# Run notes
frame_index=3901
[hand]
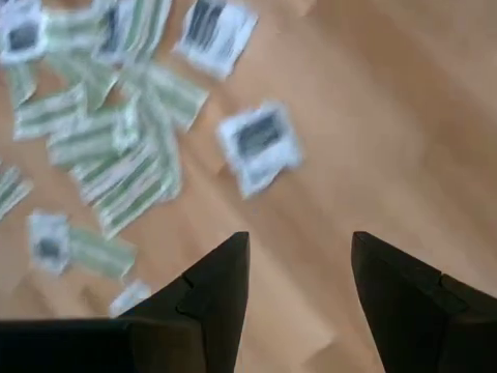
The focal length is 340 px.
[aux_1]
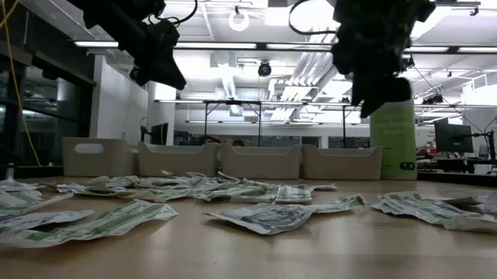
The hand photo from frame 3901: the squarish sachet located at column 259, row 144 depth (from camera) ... 0.235 meters
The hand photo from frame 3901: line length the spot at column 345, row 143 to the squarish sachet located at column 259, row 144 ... 0.059 meters
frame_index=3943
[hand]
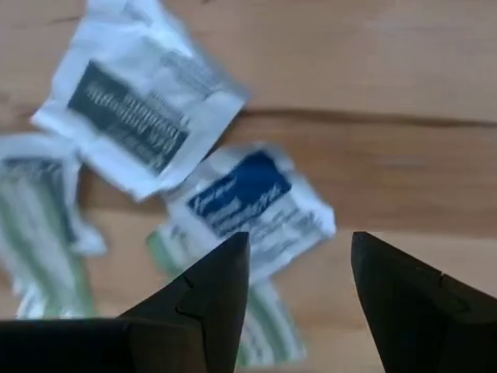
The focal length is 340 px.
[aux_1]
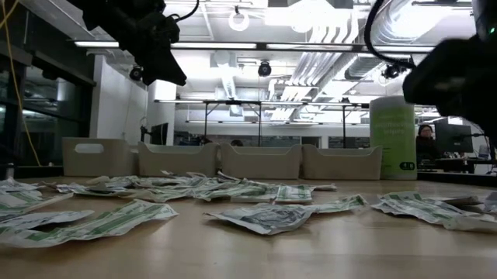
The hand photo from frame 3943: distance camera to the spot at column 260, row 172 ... 0.116 meters
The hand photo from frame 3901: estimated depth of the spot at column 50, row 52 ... 0.312 meters
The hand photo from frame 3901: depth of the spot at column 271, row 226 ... 0.238 meters
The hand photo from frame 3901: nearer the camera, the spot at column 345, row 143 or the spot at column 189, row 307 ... the spot at column 189, row 307
